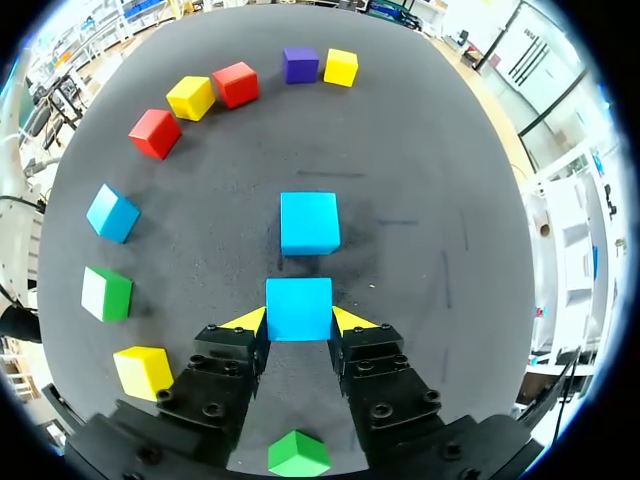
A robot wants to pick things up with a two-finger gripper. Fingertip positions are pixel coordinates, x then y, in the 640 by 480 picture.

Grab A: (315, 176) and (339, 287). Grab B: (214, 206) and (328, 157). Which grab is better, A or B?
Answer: A

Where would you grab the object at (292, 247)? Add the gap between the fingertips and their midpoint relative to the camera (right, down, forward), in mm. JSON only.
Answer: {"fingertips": [[262, 232], [346, 228]], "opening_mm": 52, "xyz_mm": [0, -1, 130]}

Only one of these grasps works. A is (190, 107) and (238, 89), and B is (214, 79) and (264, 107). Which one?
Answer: B

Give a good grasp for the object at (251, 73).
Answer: [[214, 84], [214, 113]]

